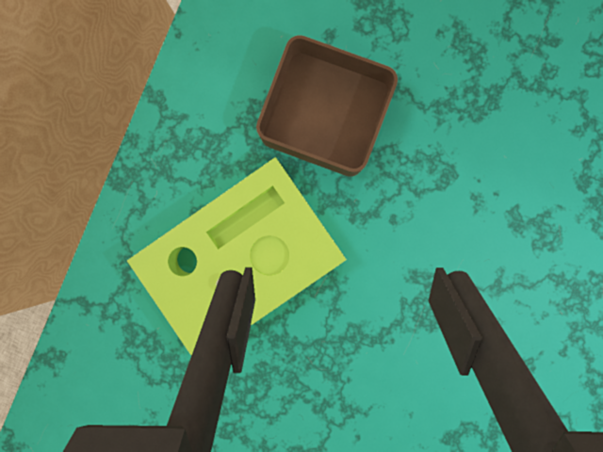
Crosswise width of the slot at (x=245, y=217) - 22 mm
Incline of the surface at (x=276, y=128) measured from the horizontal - 0°
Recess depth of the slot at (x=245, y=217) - 12 mm
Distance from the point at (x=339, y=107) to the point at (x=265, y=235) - 159 mm
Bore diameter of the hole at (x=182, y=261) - 30 mm
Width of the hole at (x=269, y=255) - 41 mm
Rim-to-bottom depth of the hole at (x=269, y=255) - 4 mm
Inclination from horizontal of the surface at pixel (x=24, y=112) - 90°
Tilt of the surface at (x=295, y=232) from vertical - 90°
